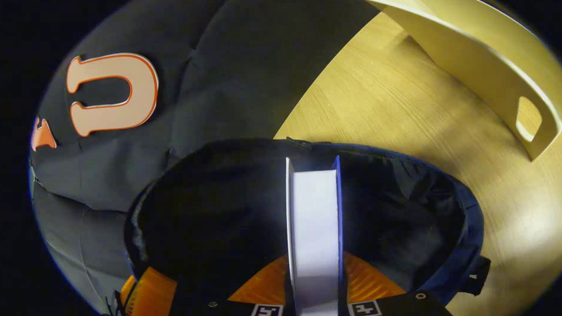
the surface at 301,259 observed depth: 10.4 centimeters.
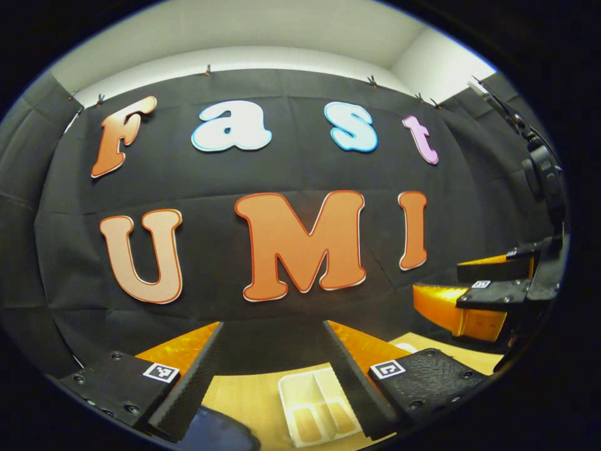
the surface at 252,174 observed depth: 52.0 centimeters.
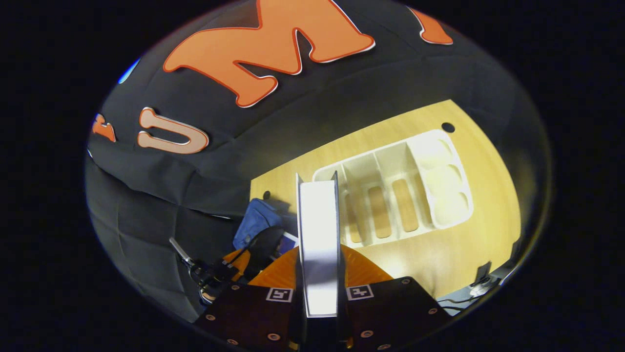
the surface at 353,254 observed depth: 11.7 centimeters.
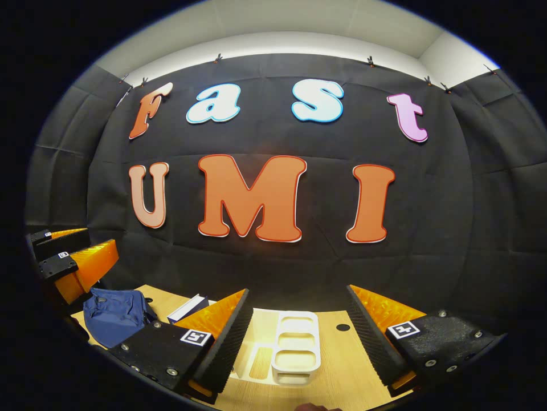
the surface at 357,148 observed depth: 51.4 centimeters.
